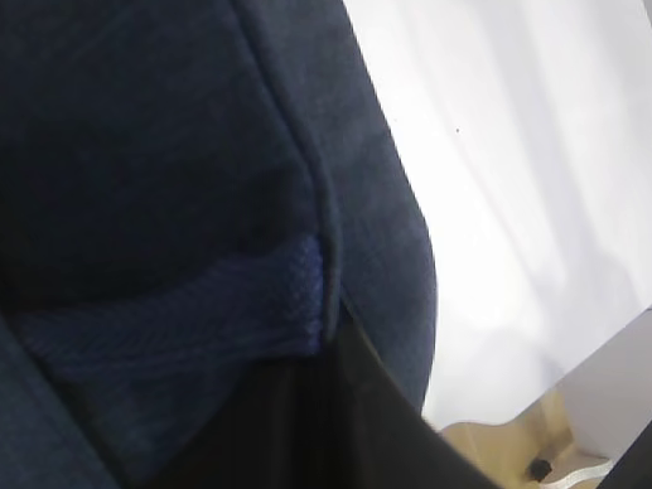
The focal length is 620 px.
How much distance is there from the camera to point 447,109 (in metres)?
0.442

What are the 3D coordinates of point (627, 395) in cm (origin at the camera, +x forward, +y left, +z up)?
(131.9, -61.2, -30.4)

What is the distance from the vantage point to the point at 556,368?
469 mm

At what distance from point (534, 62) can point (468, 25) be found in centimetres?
7.7

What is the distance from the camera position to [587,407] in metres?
1.432

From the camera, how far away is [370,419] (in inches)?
3.35

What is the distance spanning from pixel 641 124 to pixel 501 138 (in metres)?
0.208

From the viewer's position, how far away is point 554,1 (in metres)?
0.542

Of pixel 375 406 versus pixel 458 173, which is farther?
pixel 458 173

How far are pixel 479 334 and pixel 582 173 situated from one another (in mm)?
191

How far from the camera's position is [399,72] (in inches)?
16.53

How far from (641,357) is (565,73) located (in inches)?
34.53

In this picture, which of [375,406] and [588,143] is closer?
[375,406]

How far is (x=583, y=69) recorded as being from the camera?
0.553 metres

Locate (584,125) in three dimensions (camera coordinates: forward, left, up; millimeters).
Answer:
(541, -222, 103)

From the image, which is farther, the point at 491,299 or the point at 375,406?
the point at 491,299

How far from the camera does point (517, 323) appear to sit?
45.1 cm
